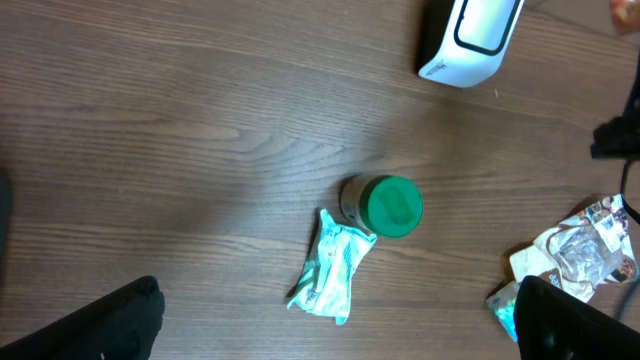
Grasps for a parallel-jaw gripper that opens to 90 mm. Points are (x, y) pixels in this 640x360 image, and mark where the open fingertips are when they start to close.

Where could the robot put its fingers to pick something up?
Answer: [[373, 241], [389, 167]]

